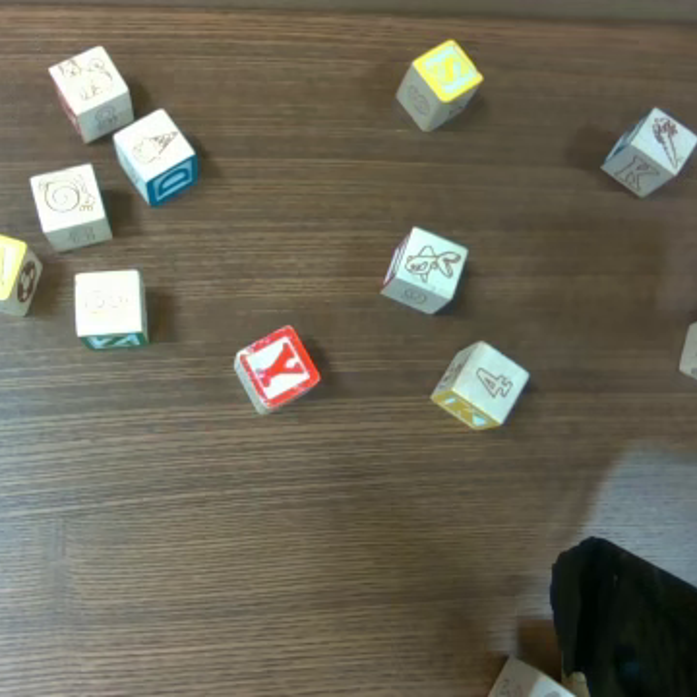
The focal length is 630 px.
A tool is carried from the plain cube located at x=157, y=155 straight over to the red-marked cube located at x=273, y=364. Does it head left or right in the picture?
right
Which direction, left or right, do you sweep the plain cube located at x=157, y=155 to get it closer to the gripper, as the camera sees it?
right
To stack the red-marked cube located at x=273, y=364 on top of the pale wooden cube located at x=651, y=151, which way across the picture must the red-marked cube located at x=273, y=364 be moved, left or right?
right
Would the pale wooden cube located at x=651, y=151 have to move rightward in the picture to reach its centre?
no
